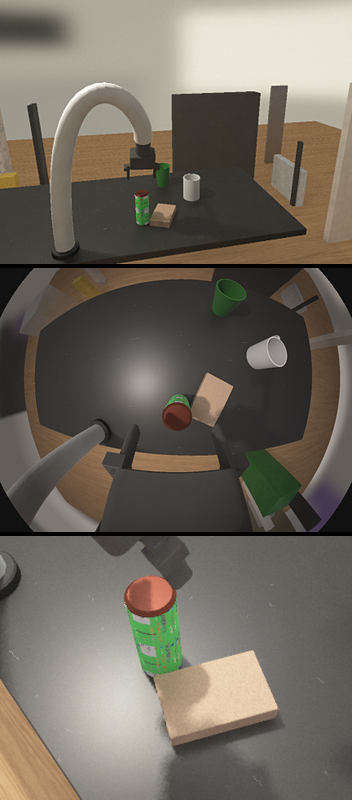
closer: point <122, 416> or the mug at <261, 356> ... the mug at <261, 356>
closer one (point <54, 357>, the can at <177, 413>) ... the can at <177, 413>
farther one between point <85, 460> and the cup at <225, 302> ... point <85, 460>
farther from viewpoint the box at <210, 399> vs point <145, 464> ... point <145, 464>
